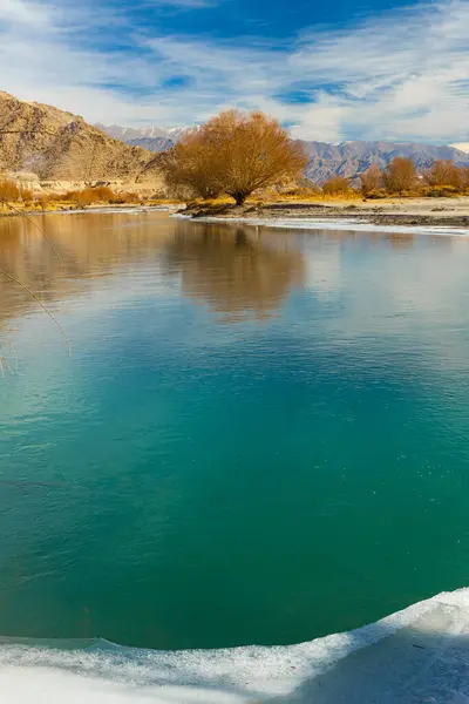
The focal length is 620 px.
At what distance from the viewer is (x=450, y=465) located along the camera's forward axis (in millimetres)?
5500

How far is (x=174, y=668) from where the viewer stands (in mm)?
3324

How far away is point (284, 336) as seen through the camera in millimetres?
10039

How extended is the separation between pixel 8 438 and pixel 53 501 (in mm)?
1447

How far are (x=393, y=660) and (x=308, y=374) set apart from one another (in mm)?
4876

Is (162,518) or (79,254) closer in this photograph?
(162,518)

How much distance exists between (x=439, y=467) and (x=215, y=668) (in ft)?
9.66

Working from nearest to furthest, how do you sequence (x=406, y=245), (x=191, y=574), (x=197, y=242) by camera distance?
1. (x=191, y=574)
2. (x=406, y=245)
3. (x=197, y=242)

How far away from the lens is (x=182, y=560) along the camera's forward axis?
433 cm

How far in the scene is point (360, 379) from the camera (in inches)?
305

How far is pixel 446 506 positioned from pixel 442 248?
1844cm

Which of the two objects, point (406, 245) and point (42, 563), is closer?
point (42, 563)

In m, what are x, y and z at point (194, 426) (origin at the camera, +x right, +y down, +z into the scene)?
(-0.42, 0.77, 6.48)

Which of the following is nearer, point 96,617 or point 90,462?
point 96,617

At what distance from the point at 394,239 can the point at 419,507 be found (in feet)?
73.4

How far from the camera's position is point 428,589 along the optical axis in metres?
3.95

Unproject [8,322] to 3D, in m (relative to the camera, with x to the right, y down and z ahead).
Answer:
(-4.14, -0.55, 11.44)

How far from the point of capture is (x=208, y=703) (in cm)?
300

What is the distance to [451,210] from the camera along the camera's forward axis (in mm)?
36500

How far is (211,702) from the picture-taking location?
3.02m

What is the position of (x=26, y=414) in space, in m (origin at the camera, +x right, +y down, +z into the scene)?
(-2.28, 0.69, 6.84)

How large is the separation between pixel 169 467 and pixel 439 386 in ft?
11.5

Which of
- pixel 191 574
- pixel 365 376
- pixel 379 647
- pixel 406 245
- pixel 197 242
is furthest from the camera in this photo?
pixel 197 242
